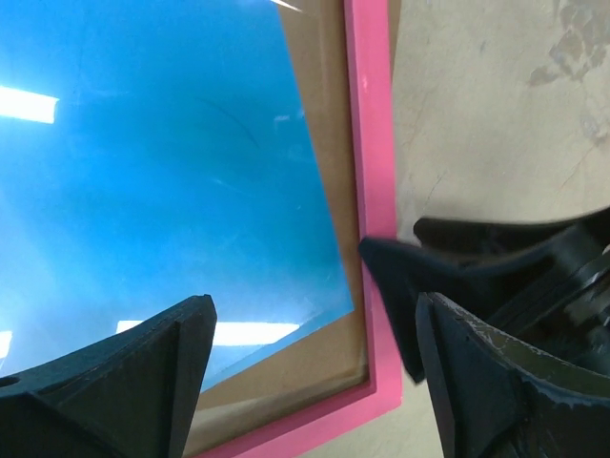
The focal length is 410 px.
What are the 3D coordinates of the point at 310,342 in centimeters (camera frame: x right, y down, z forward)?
(0.4, 7.0, 25.4)

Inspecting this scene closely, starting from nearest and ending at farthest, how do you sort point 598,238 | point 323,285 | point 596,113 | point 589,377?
point 589,377 → point 598,238 → point 323,285 → point 596,113

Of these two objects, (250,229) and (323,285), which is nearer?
(250,229)

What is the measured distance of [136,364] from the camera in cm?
9.3

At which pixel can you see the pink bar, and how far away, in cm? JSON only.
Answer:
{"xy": [371, 190], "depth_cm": 23.8}

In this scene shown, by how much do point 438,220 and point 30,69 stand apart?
8.21 inches

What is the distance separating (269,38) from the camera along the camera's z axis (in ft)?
0.669

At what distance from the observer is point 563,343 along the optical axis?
133 millimetres

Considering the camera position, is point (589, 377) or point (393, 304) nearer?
point (589, 377)

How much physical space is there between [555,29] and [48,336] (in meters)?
0.368

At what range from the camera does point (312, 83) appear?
8.57 inches

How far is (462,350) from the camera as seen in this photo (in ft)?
0.336

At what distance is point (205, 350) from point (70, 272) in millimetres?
90

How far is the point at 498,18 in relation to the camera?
26.1 centimetres

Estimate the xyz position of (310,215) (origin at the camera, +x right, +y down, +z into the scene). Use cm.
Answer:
(0.3, -0.8, 23.5)

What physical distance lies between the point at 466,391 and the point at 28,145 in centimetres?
18.7

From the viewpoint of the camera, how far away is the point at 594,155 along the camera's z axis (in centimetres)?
33.4

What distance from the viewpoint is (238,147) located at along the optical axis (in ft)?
0.688
